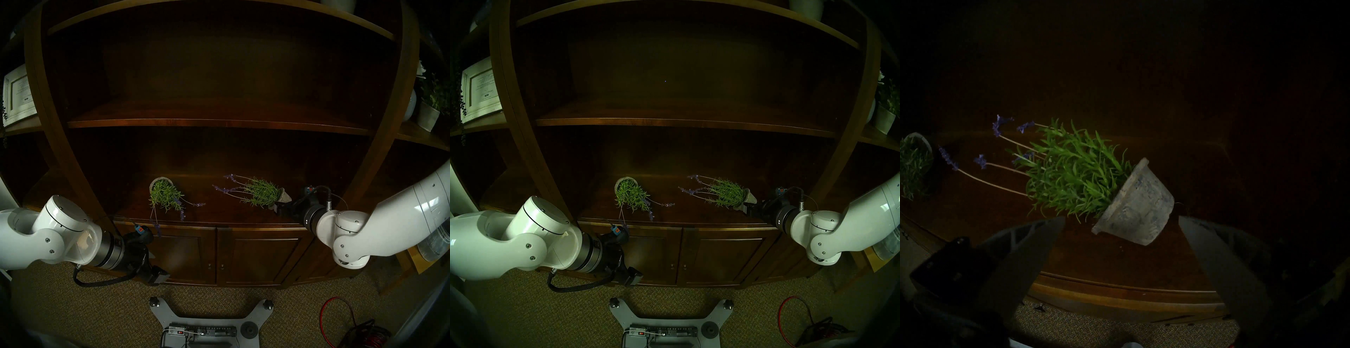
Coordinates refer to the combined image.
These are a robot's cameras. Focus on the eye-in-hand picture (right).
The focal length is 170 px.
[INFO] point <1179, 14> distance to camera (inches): 8.2
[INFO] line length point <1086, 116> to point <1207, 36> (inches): 10.1
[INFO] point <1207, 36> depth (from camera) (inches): 8.8
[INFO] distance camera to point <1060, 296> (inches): 6.9
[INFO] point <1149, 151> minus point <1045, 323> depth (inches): -13.2
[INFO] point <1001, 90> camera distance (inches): 12.7
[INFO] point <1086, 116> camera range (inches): 13.7
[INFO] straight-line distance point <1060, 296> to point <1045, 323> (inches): 31.9
